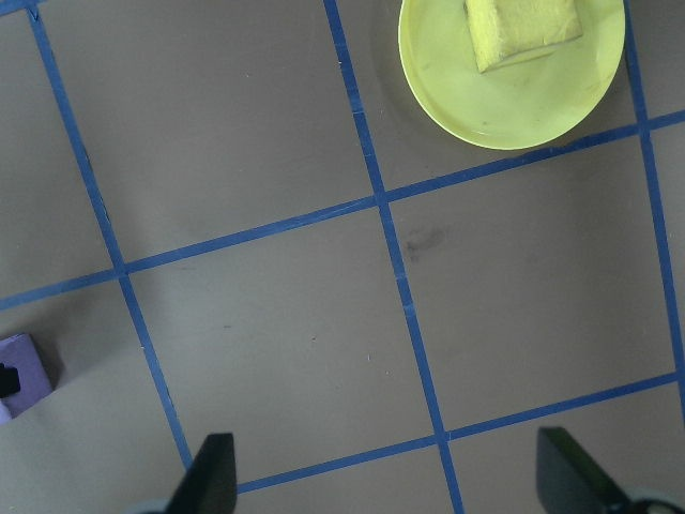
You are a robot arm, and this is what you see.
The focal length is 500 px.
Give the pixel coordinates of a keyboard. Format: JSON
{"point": null}

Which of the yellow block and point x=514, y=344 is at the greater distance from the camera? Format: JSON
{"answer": "point x=514, y=344"}

